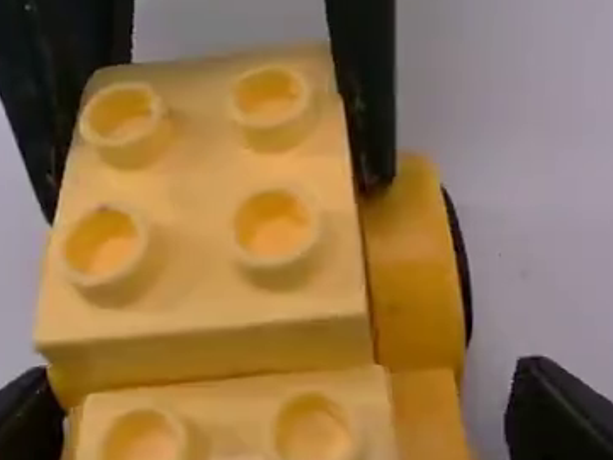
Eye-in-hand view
To point right at the yellow block at (x=416, y=311), I need to shift 0.6 in to the right and 0.8 in up.
The yellow block at (x=416, y=311) lies at roughly 3.2 in from the camera.
